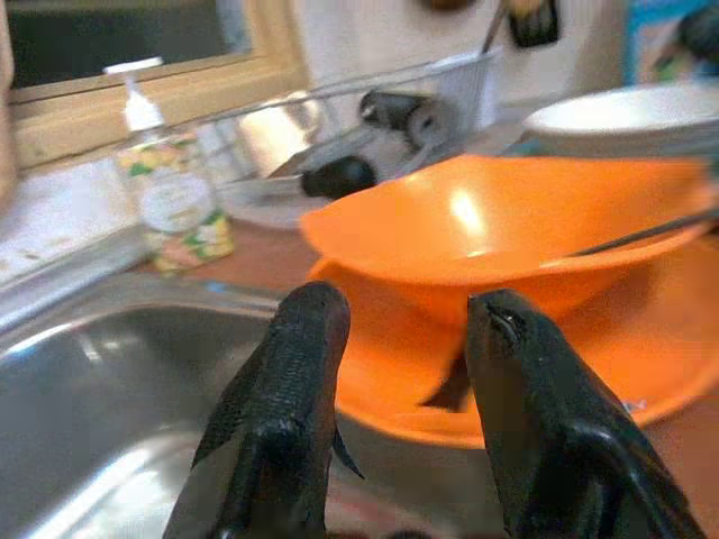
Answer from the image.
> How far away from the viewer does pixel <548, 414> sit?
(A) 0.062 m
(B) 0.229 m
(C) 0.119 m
(A)
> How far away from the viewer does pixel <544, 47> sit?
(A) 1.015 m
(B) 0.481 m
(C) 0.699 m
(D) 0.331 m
(C)
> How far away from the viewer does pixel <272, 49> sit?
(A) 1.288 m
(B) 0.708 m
(B)
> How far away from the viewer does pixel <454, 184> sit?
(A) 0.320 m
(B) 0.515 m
(A)
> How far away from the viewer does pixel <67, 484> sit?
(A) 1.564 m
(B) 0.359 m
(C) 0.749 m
(B)
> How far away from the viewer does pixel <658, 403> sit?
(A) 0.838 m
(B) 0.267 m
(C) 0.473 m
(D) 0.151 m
(D)
